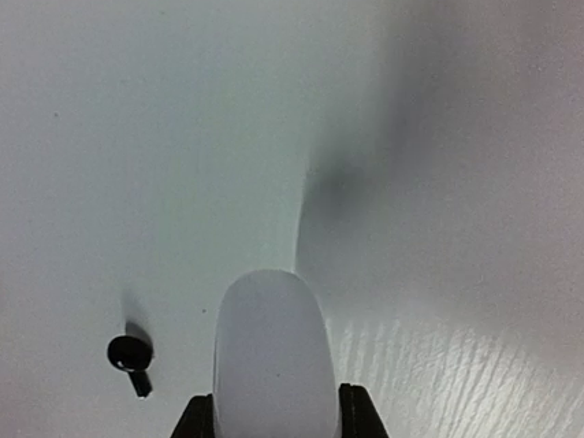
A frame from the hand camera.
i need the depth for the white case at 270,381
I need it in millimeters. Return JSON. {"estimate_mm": 78}
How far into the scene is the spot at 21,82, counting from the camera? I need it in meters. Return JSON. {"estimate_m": 0.197}
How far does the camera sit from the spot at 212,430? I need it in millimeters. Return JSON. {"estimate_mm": 82}
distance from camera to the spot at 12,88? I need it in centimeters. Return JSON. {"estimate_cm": 20.3}
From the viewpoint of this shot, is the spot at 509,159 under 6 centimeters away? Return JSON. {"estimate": false}
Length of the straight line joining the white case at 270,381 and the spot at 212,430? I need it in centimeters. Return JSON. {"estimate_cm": 1.7}
